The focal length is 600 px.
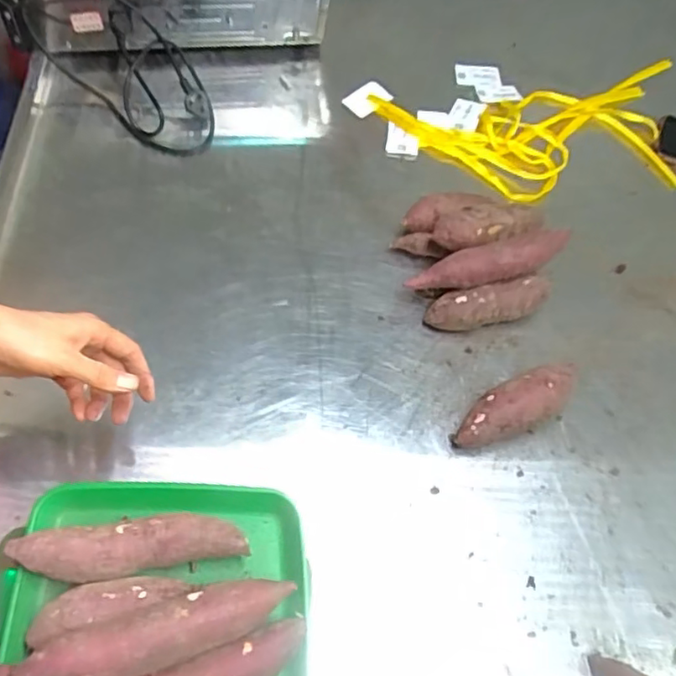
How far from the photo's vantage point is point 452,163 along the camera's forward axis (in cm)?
82.1

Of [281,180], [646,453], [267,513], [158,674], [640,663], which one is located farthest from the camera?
[281,180]

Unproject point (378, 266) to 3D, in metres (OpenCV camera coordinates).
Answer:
(0.045, -0.085, 0.740)

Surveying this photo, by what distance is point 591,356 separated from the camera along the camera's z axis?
72.1 cm

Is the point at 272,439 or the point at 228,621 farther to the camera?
the point at 272,439

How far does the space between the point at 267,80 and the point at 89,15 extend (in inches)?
10.19

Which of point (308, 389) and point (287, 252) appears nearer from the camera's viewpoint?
point (308, 389)

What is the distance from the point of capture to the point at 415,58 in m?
1.122

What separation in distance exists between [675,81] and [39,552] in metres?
1.011

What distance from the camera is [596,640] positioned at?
0.568m

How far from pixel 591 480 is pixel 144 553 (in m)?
0.454

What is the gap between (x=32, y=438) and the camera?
0.593 metres

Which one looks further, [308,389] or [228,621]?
[308,389]

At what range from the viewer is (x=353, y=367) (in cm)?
67.2

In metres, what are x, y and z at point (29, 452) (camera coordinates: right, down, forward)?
(-0.324, 0.120, 0.588)

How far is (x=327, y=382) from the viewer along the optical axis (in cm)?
66.1

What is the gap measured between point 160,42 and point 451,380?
0.585 metres

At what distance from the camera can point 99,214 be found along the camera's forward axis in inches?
27.55

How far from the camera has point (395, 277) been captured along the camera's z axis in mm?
735

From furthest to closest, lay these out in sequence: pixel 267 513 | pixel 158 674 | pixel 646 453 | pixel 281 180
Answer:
pixel 281 180 > pixel 646 453 > pixel 267 513 > pixel 158 674

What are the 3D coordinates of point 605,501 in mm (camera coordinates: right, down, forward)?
(263, 165, 637)

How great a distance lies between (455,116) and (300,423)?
1.618 ft

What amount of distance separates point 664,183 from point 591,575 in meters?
0.527
